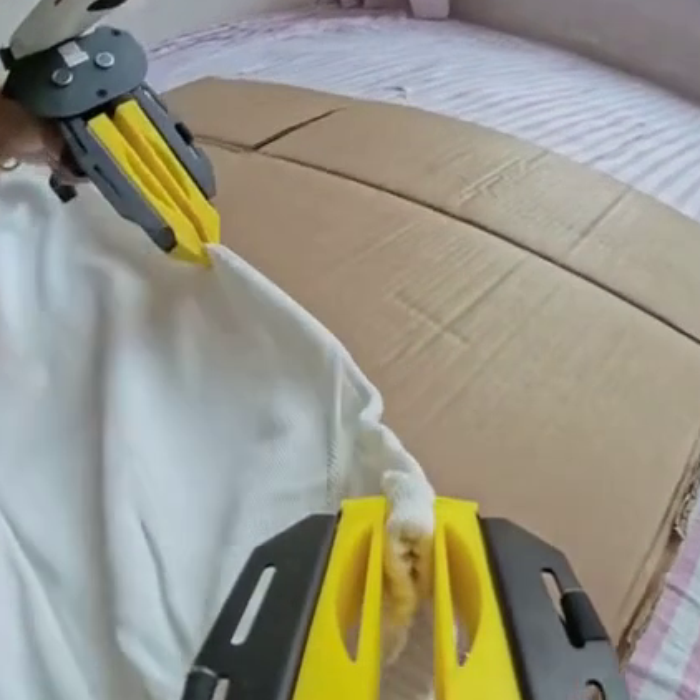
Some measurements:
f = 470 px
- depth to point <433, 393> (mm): 440
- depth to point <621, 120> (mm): 1152
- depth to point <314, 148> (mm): 875
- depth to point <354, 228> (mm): 663
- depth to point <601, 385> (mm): 440
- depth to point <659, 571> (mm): 293
